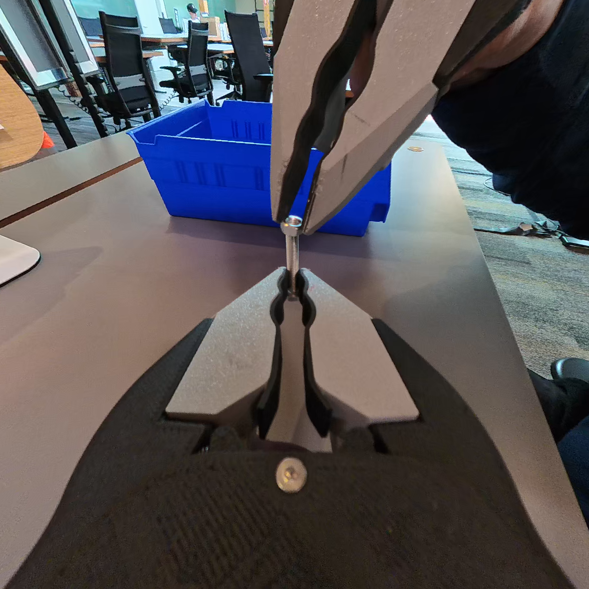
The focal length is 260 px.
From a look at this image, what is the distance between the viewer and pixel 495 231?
5.974 feet

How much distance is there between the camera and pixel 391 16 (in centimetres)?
8.6

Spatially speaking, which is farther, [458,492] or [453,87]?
[453,87]

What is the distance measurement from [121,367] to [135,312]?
55 millimetres

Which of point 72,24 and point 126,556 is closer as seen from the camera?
point 126,556

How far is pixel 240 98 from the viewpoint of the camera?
405.7 centimetres

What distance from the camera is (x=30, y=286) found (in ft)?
0.832

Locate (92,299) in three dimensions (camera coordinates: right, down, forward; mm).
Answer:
(-190, 5, 244)

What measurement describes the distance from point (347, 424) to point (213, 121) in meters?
0.512

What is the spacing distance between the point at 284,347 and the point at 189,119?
38.0cm

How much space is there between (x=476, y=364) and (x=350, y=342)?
0.596 feet

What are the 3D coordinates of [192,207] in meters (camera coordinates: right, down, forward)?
(-0.134, -0.114, 0.340)

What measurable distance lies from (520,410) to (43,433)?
318mm

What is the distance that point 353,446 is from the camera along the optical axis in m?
0.058

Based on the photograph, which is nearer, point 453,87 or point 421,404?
point 421,404

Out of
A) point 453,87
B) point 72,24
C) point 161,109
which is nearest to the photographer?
point 453,87

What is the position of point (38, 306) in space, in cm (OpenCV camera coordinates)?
(-23.4, 1.1, 23.6)

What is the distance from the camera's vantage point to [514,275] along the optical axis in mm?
1484

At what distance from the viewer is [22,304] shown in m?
0.238

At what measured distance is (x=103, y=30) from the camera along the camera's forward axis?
1.939m

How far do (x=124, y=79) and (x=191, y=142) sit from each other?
3.035 m

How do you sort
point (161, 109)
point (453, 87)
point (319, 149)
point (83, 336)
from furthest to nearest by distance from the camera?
point (161, 109)
point (83, 336)
point (453, 87)
point (319, 149)

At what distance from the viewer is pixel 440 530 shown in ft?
0.142
